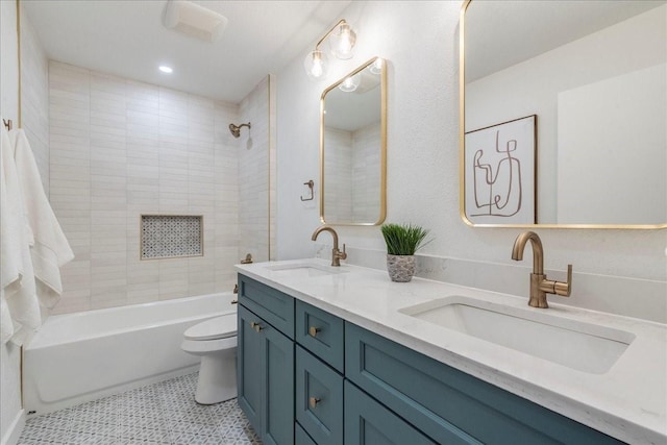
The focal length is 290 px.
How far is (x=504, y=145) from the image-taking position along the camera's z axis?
1.04 m

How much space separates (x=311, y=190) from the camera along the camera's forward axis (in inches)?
82.5

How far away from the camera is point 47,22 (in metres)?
1.90

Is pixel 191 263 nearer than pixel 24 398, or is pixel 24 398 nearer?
pixel 24 398

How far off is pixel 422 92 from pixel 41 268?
207cm

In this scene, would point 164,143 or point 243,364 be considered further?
point 164,143

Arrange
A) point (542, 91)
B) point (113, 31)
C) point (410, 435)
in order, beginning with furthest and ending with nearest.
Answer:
point (113, 31), point (542, 91), point (410, 435)

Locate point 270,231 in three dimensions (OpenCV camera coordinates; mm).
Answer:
(-549, 82, 2568)

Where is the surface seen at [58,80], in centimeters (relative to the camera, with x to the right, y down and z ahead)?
(-223, -115, 240)

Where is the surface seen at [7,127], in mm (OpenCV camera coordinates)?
(-1643, -479, 1487)

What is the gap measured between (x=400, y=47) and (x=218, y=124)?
2346 mm

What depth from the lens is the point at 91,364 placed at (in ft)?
6.33

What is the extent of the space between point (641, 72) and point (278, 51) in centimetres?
209

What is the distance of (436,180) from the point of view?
125cm

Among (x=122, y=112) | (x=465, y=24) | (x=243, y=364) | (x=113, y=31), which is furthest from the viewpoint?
(x=122, y=112)

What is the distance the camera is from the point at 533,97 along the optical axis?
966 millimetres

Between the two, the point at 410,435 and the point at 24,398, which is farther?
the point at 24,398

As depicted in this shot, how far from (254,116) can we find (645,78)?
8.84ft

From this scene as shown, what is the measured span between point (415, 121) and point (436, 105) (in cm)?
12

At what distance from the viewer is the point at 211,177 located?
311 cm

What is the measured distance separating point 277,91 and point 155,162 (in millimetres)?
1362

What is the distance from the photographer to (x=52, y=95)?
7.79 feet

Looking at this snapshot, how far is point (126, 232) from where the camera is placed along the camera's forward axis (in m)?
2.68
